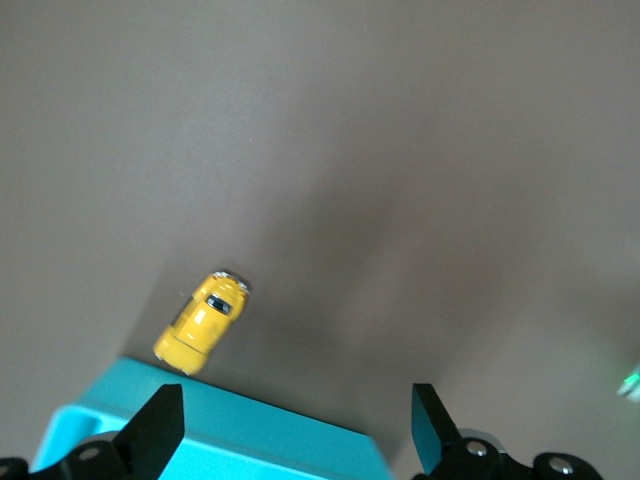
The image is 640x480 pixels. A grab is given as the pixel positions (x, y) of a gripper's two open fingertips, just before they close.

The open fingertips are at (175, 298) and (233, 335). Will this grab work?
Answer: Yes

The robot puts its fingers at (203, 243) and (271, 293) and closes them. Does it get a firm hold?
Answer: No

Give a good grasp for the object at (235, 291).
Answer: [[174, 302], [231, 337]]

